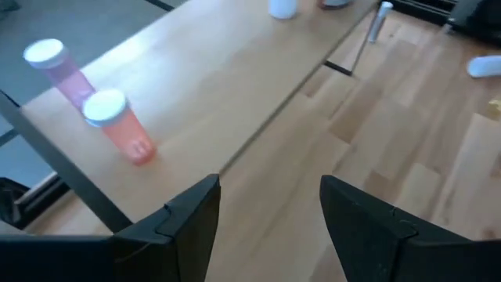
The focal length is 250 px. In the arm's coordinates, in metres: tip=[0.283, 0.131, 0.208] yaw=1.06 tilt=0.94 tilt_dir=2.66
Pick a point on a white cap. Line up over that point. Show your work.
White cap: pixel (45, 54)
Going straight down, the gripper lands at: (267, 266)
Offset right in the image ≈ -0.161 m
Offset up in the image ≈ 0.110 m
Image right, in the arm's axes = (cos(yaw), sin(yaw)) = (cos(1.06), sin(1.06)) = (0.489, 0.872)
Image up, in the arm's axes = (-sin(yaw), cos(yaw)) = (-0.872, 0.489)
Move = offset right * image right + offset up * image up = -0.161 * (0.489, 0.872) + 0.110 * (-0.872, 0.489) = (-0.175, -0.087) m
Target = tip + move = (0.283, 0.131) + (-0.175, -0.087) = (0.108, 0.044) m
Distance to move = sqrt((-0.175)^2 + (-0.087)^2) = 0.195 m
Lined up before moving (within 0.02 m)? 0.195 >= 0.02, so no
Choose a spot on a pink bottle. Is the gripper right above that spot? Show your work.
Pink bottle: pixel (106, 110)
Going straight down, the gripper lands at: (267, 266)
Offset right in the image ≈ -0.099 m
Offset up in the image ≈ 0.057 m
Image right, in the arm's axes = (cos(yaw), sin(yaw)) = (cos(1.06), sin(1.06)) = (0.489, 0.872)
Image up, in the arm's axes = (-sin(yaw), cos(yaw)) = (-0.872, 0.489)
Move = offset right * image right + offset up * image up = -0.099 * (0.489, 0.872) + 0.057 * (-0.872, 0.489) = (-0.098, -0.058) m
Target = tip + move = (0.283, 0.131) + (-0.098, -0.058) = (0.185, 0.073) m
Distance to move = sqrt((-0.098)^2 + (-0.058)^2) = 0.114 m
Lined up (within 0.02 m)? 0.114 >= 0.02, so no
